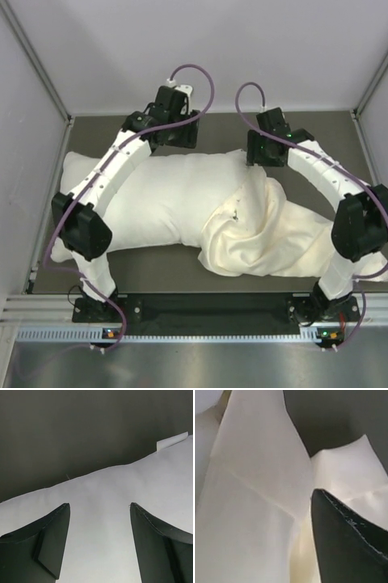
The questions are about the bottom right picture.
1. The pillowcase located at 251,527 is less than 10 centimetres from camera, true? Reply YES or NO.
NO
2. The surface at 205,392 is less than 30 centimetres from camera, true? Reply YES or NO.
YES
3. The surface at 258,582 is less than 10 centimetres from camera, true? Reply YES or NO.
NO
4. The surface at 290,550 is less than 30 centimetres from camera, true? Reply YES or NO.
YES
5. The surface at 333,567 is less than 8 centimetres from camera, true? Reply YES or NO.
NO
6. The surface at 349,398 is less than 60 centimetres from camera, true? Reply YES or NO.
YES
